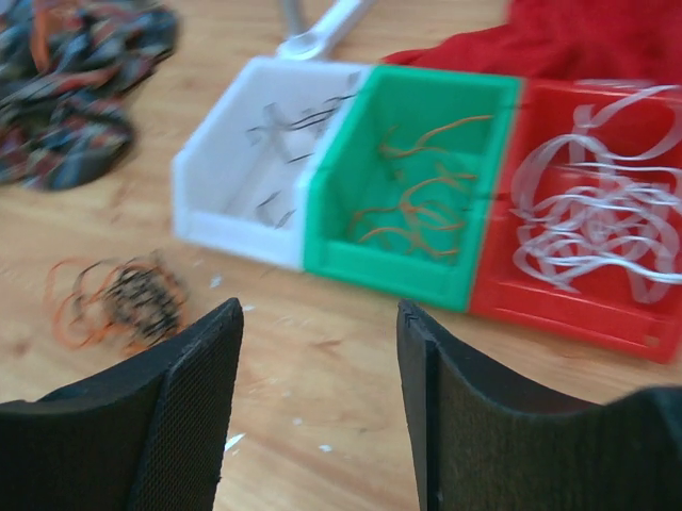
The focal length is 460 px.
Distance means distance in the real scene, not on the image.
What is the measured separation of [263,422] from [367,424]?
0.232 ft

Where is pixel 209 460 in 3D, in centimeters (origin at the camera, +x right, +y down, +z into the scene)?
(-3.2, 5.0, 11.1)

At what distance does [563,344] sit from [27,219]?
0.512 meters

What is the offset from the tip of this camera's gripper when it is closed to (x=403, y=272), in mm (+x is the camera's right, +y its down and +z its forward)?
(49, -7, 164)

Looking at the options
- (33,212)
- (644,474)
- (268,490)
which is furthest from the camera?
(33,212)

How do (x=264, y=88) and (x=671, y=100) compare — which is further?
(x=264, y=88)

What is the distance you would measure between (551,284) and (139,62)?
1.784 feet

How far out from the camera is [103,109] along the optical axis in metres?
0.507

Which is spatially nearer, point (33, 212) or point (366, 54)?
point (33, 212)

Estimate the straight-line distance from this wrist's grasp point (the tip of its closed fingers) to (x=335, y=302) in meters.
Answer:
0.207

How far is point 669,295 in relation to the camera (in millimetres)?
266

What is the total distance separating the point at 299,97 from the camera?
0.428m

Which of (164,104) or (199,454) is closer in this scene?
(199,454)

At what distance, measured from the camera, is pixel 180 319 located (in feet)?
1.186

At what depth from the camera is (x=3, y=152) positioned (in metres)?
0.489

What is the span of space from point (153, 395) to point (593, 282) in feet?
1.028

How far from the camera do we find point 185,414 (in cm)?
9.4

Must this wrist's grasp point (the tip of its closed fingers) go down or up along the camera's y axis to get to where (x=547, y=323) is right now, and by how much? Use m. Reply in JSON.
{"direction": "down", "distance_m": 0.023}

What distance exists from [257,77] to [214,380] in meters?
0.368

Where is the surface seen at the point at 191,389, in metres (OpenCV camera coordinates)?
(-0.032, 0.028, 0.096)

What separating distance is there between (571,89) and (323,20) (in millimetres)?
333

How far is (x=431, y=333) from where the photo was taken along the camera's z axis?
112 millimetres

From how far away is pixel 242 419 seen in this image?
31.5 cm

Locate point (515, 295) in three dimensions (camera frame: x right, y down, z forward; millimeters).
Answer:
(110, 25, 289)

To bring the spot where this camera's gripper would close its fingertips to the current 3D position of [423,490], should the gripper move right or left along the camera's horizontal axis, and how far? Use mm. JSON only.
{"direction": "right", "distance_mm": 26}

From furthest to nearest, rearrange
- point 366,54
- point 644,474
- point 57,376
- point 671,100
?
point 366,54, point 57,376, point 671,100, point 644,474

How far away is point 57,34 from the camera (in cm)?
53.3
